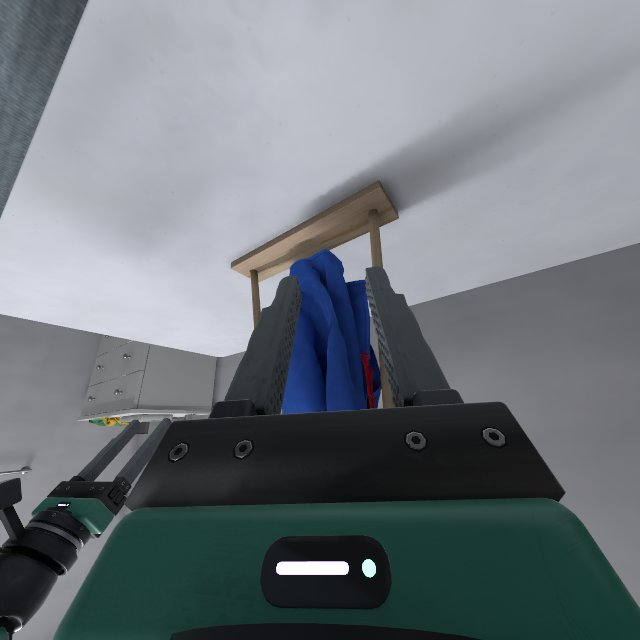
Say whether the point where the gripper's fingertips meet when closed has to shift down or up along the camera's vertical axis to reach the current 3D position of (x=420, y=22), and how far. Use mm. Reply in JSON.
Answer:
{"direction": "up", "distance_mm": 212}

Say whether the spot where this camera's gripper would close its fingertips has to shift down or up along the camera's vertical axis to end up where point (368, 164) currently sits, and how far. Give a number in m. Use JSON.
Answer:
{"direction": "up", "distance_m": 0.166}

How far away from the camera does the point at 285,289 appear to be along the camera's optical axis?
148 millimetres

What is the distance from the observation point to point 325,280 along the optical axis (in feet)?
1.199

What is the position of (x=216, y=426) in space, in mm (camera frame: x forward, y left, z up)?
(64, 25, -26)

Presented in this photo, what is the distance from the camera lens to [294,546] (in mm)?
41

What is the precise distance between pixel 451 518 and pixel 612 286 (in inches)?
43.40

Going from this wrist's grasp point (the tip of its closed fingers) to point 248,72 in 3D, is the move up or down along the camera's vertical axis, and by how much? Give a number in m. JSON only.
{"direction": "up", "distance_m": 0.196}

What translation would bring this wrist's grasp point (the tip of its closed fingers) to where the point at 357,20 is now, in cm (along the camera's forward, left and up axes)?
(4.0, -2.1, 21.1)

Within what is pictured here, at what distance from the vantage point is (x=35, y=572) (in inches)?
10.09

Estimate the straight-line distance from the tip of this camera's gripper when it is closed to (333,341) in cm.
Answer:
13.7

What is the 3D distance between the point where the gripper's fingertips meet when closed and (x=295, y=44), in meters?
0.212

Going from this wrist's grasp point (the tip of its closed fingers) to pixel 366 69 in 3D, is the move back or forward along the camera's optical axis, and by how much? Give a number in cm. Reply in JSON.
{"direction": "forward", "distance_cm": 6.9}

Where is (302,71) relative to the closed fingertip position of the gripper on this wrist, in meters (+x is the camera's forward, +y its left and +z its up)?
(0.068, 0.023, 0.198)

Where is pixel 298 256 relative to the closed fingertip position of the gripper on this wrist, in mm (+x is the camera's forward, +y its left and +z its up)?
(300, 46, 89)

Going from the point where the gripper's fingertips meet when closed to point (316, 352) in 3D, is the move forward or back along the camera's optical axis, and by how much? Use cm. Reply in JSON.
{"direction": "forward", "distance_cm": 17.7}

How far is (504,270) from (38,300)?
1.045 meters

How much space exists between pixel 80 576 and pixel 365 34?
283.1 cm

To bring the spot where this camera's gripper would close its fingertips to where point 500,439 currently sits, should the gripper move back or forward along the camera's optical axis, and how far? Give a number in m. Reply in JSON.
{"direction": "back", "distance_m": 0.114}

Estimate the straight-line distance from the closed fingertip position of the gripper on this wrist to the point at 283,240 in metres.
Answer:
0.287
